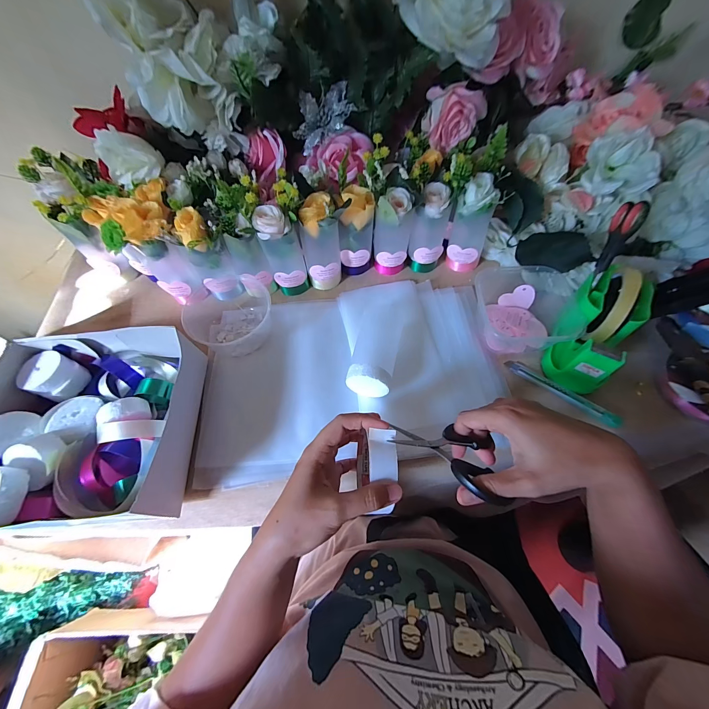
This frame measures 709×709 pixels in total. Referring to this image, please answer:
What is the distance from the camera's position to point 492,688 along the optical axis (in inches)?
8.21

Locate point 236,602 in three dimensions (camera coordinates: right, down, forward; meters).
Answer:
(-0.094, 0.198, 0.248)

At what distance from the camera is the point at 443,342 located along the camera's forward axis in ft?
1.406

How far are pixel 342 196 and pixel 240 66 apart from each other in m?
0.167

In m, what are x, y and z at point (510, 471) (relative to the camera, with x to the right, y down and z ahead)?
(0.126, 0.095, 0.250)

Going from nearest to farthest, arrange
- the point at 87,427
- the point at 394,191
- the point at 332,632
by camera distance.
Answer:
the point at 332,632 → the point at 87,427 → the point at 394,191

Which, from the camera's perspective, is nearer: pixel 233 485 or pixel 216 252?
pixel 233 485

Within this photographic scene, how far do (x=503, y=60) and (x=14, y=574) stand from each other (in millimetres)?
1087

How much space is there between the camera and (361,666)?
0.216 metres

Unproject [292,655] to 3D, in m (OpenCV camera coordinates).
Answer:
(-0.045, 0.217, 0.224)

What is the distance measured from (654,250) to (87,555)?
102.3cm

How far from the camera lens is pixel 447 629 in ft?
0.806

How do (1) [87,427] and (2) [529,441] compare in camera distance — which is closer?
(2) [529,441]

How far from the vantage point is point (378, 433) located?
27.4 cm

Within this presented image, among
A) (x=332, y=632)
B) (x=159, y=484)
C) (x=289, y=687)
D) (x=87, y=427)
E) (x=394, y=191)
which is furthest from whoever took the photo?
(x=394, y=191)

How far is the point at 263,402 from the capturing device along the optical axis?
393mm

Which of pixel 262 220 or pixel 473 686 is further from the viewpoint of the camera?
pixel 262 220

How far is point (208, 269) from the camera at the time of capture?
430 millimetres

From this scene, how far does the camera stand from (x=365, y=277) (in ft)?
1.648

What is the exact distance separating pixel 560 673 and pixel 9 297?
1.132m

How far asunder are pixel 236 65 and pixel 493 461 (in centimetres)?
49.7

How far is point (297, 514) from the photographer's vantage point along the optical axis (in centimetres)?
23.9

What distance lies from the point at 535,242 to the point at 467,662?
465 mm
